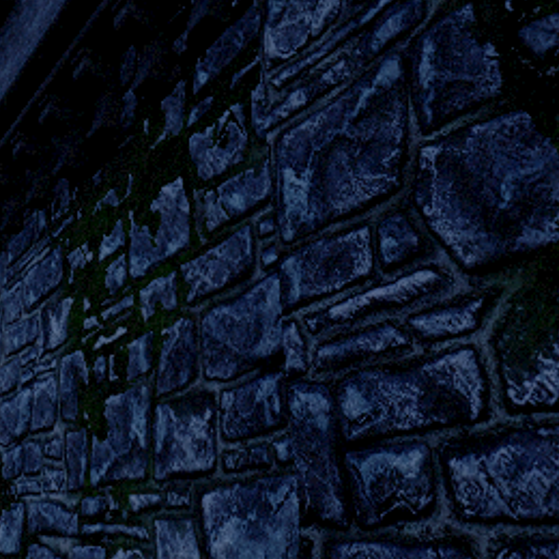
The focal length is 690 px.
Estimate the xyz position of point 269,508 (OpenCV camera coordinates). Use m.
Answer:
(-0.04, 1.39, 4.33)

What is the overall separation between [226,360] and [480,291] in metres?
2.22

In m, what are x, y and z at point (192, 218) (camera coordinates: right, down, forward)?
(-0.66, -0.50, 5.48)

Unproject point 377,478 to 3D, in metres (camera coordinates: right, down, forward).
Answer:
(0.52, 1.02, 3.59)

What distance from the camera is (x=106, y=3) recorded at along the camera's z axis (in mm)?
6279

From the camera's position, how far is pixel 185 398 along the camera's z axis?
5302 mm

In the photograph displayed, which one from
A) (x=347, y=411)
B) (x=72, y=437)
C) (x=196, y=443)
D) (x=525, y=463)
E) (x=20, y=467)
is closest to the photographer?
(x=525, y=463)

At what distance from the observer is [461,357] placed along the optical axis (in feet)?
10.5

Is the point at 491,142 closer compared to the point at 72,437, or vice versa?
the point at 491,142

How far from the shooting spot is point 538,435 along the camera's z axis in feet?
9.32

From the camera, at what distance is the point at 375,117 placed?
12.5 ft

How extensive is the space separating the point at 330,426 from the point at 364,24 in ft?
7.70

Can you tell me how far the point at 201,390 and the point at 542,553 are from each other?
2870 millimetres

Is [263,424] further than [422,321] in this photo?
Yes

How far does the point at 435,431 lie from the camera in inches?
130

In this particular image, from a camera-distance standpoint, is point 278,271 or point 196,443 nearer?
point 278,271

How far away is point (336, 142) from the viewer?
409 cm

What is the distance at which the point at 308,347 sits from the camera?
163 inches

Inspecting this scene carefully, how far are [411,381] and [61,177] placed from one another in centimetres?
552

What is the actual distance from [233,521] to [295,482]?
74cm

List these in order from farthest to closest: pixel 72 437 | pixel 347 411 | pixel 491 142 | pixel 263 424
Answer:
pixel 72 437, pixel 263 424, pixel 347 411, pixel 491 142

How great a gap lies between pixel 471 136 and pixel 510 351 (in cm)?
105

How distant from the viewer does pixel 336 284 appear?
398cm
